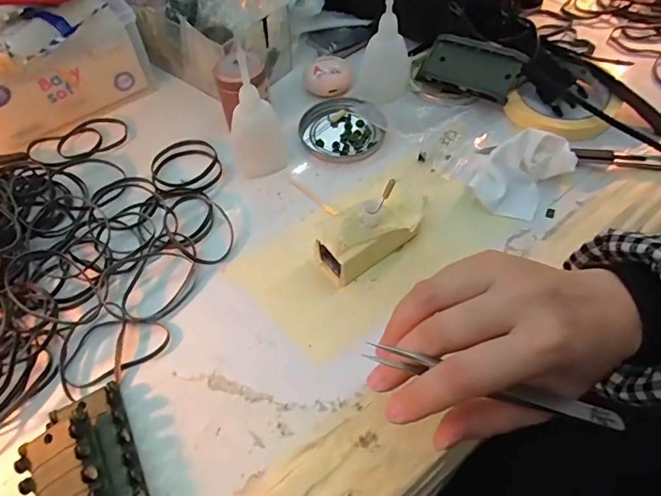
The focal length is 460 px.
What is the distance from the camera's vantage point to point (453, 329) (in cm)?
21.7

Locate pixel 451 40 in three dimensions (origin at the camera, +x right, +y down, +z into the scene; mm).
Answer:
(114, -196, 446)

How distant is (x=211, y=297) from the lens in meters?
0.34

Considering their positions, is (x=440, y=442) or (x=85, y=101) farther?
(x=85, y=101)

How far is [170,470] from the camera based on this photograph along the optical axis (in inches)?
10.81

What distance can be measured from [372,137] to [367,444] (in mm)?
266

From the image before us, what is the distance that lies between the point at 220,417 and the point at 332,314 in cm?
10.2

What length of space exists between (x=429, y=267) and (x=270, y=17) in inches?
11.31

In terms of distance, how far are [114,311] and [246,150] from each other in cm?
16.7

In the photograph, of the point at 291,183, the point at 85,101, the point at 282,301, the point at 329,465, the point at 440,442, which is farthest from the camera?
the point at 85,101

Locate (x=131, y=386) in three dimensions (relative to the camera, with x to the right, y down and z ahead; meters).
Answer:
(-0.133, 0.092, 0.303)

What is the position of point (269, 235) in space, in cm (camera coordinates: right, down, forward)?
(-5.0, -1.0, 37.2)

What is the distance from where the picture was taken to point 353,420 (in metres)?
0.29

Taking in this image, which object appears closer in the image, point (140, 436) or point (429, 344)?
point (429, 344)

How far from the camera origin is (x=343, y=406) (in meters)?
0.29

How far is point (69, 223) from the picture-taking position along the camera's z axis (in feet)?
1.24

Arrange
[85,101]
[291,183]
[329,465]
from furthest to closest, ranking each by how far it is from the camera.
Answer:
[85,101] > [291,183] > [329,465]

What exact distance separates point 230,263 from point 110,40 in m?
0.24

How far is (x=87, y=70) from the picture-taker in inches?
16.83

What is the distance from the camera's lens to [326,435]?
0.29 meters

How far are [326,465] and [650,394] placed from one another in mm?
181

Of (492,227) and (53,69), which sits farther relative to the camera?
(53,69)

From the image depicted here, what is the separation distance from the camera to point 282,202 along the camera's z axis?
39.1cm
